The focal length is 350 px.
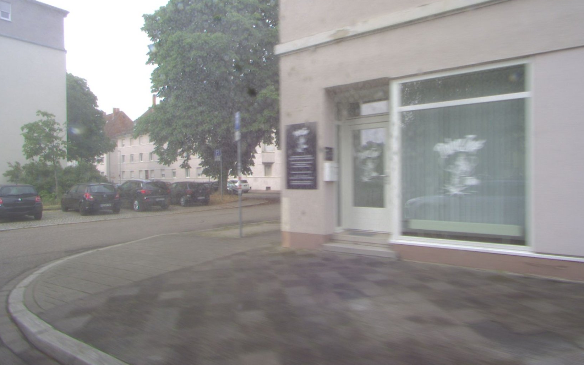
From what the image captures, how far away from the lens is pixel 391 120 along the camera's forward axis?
264 inches

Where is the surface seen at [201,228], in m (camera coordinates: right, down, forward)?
(-2.70, 1.32, 10.43)

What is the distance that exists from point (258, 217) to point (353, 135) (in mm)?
7433

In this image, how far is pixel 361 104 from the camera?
8.88 meters

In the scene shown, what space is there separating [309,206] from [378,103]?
4.01 m

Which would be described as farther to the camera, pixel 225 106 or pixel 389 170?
pixel 225 106

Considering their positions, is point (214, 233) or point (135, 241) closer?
point (135, 241)

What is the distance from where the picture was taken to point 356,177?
25.1ft

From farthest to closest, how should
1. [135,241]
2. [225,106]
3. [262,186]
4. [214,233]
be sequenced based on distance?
[262,186]
[225,106]
[214,233]
[135,241]

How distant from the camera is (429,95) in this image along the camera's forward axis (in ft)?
19.5

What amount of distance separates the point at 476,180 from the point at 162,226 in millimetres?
9245

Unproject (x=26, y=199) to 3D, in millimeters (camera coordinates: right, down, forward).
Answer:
(-10854, 667, 14265)

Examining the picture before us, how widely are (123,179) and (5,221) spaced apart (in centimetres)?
5950

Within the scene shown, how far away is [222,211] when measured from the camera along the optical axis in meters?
16.7

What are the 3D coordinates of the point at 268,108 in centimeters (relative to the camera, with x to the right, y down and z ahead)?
(-144, -448, 2178)

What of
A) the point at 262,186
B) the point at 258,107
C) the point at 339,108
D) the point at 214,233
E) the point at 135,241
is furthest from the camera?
the point at 262,186

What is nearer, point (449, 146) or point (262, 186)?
point (449, 146)

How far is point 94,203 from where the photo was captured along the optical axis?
16.2m

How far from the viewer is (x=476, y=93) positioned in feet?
18.0

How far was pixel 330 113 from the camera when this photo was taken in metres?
6.80

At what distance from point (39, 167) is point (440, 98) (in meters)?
28.8

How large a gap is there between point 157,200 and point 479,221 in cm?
1611

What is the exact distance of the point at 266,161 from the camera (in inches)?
1712
